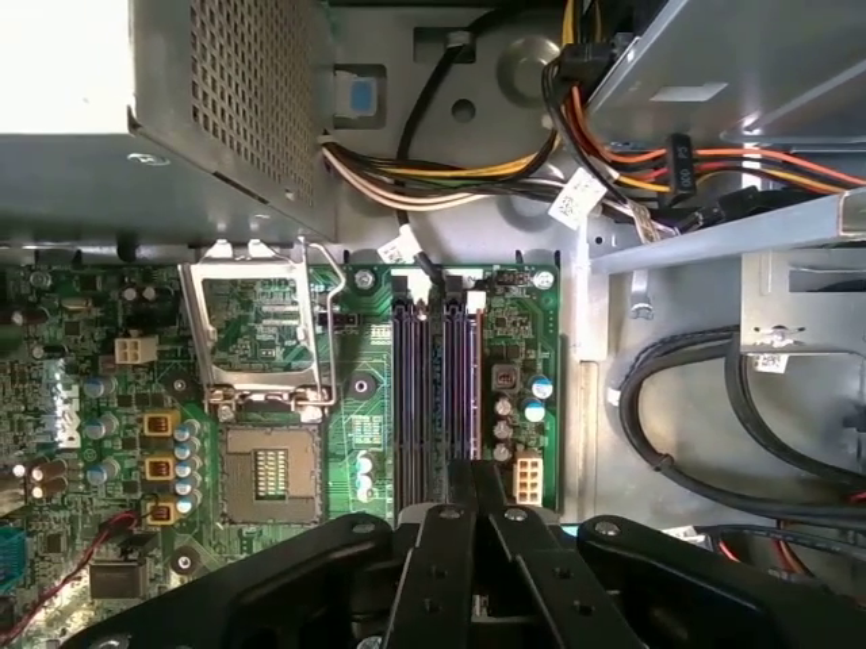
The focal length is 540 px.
The breadth of the open processor socket is about 3.9 cm.
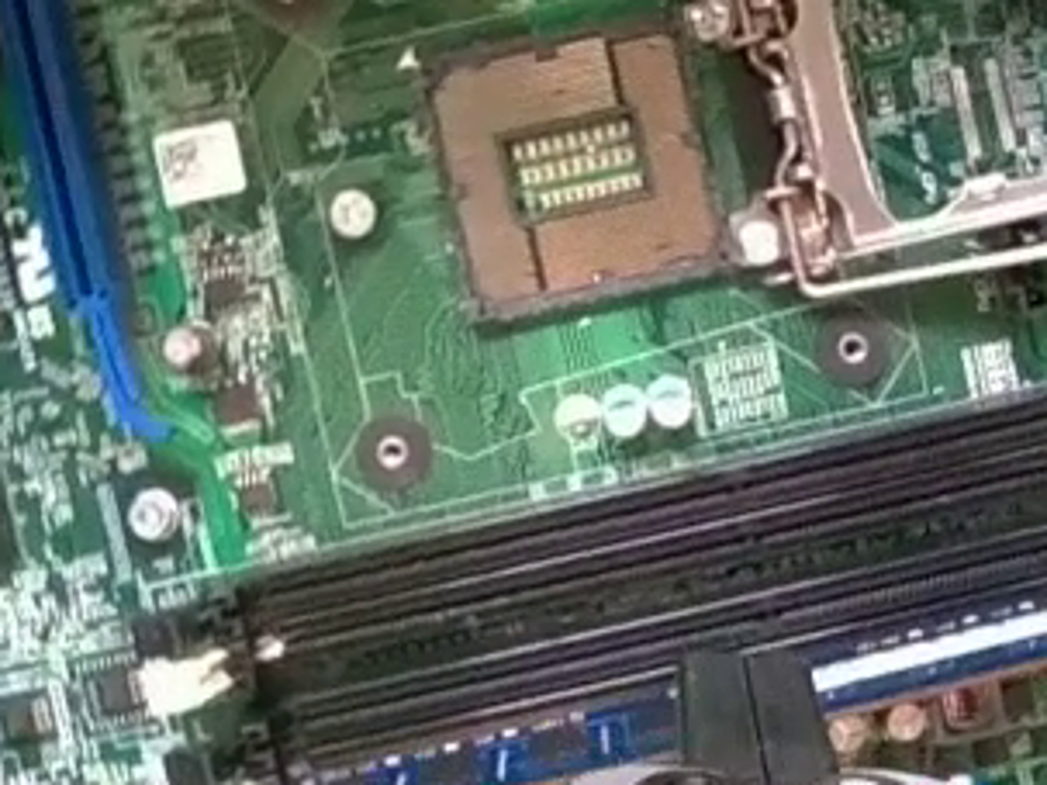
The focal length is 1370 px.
The breadth of the processor socket is about 4.0 cm.
